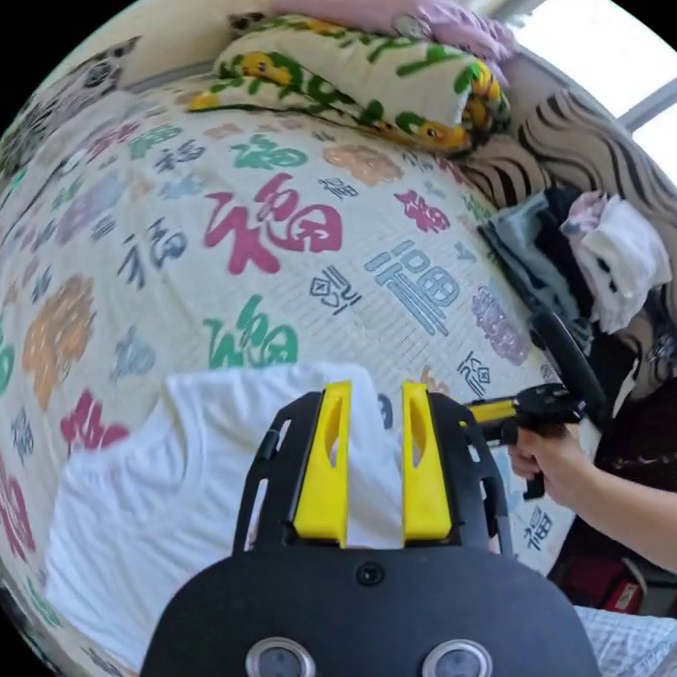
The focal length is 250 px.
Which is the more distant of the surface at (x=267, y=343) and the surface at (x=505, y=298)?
the surface at (x=505, y=298)
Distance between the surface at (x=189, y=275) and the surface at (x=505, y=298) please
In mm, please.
540 mm
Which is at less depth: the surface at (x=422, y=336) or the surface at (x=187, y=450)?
the surface at (x=187, y=450)
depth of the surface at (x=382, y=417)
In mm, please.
275 mm
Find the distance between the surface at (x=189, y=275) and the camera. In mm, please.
293 mm
